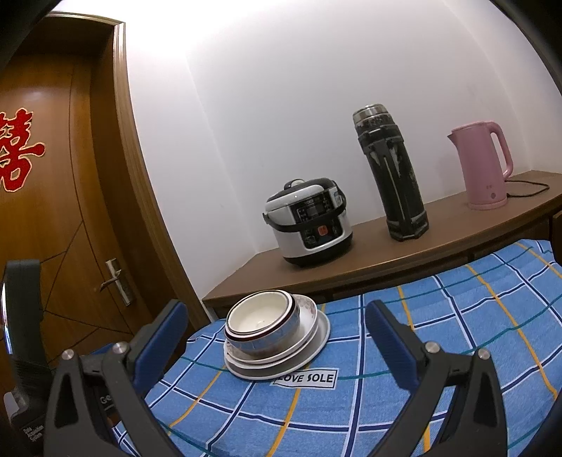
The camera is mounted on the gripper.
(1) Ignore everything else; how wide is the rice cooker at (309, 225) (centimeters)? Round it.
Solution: approx. 21 centimeters
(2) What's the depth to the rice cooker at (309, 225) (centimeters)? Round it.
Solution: approx. 51 centimeters
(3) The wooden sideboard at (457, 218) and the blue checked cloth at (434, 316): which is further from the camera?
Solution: the wooden sideboard
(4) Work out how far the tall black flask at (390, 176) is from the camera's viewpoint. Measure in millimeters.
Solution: approx. 404 millimeters
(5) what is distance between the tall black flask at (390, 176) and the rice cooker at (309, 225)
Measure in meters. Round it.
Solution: approx. 0.22 meters
